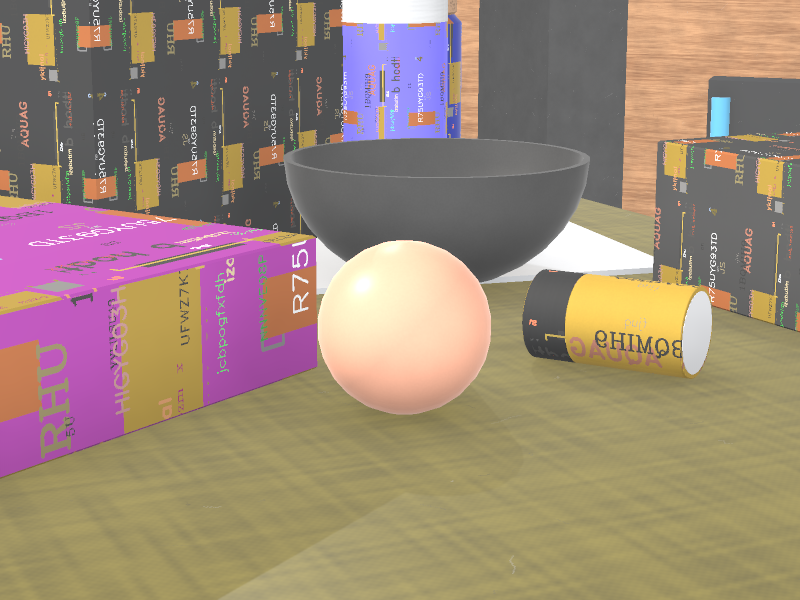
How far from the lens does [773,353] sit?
2.012ft

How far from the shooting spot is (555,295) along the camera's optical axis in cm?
58.6

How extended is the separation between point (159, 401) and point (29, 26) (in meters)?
0.231

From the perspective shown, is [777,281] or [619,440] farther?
[777,281]

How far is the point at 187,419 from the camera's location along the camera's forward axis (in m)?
0.528

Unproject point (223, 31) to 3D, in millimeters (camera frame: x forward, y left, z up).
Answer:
(744, 81, 123)

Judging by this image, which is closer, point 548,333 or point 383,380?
point 383,380

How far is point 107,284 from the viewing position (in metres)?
0.498

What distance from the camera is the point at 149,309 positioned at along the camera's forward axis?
1.681 feet

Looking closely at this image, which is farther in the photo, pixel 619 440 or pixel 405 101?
pixel 405 101

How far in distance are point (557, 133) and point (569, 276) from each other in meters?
3.084

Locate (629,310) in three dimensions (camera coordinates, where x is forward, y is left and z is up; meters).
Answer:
(0.571, -0.081, -0.004)

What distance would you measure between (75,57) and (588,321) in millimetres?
247

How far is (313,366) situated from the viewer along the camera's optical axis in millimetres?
589

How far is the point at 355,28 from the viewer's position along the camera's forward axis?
913mm

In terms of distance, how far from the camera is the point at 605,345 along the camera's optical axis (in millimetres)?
577

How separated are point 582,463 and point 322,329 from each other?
96 mm
